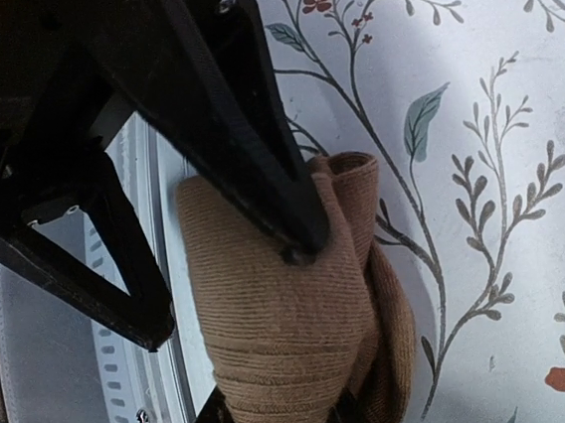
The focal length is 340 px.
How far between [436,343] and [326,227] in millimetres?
50

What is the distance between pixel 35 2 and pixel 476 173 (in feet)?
0.379

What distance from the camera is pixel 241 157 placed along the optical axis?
6.2 centimetres

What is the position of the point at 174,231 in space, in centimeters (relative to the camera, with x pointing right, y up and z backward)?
(-5.1, -1.0, -15.5)

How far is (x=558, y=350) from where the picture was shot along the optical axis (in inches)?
2.65

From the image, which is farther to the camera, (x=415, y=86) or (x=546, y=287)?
(x=415, y=86)

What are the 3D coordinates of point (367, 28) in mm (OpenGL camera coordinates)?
(33, 70, -115)

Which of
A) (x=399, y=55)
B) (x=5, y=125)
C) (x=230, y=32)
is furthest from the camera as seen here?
(x=399, y=55)

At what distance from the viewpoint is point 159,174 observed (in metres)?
0.168

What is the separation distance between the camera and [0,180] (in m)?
0.074

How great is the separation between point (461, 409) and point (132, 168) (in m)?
0.194

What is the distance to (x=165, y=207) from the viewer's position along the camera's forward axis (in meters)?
0.161

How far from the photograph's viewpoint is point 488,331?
0.262ft

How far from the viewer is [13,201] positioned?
76 millimetres

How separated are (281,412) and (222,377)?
0.048ft

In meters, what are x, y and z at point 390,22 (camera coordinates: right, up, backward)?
(0.041, 0.071, -0.110)

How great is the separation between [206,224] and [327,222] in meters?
0.028

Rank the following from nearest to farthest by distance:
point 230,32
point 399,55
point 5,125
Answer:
1. point 5,125
2. point 230,32
3. point 399,55

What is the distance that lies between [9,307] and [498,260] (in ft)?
1.639

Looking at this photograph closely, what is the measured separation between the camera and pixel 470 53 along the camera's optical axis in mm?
92

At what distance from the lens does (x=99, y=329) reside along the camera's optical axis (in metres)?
0.182

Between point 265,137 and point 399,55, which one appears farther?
point 399,55

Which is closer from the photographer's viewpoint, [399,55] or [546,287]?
[546,287]
